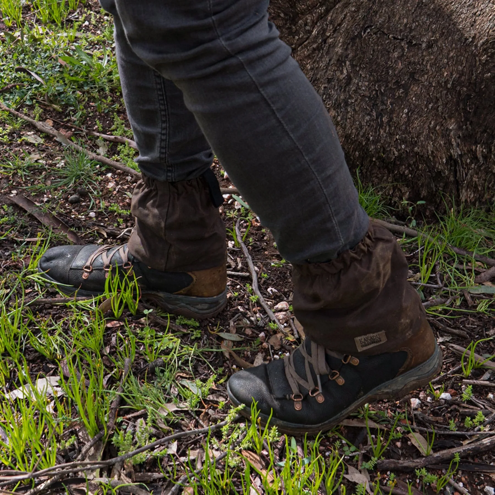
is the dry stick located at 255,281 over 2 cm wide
no
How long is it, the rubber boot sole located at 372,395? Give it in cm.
roughly 25.4 cm
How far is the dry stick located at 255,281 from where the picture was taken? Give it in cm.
roughly 121.3 cm
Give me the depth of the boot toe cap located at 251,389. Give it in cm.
roughly 101.7 cm
